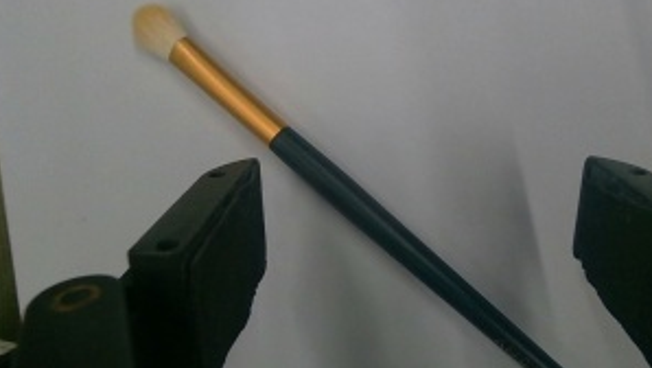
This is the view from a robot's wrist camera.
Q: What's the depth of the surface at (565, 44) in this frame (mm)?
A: Approx. 115 millimeters.
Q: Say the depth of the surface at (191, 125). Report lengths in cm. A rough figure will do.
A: Approx. 13 centimeters.
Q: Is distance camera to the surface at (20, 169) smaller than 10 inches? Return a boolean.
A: True
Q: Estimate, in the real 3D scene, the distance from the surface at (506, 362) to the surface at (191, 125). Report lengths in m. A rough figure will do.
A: Approx. 0.10 meters.
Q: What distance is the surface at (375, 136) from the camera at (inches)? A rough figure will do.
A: Approx. 5 inches.
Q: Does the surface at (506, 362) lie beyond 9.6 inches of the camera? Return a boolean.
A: False
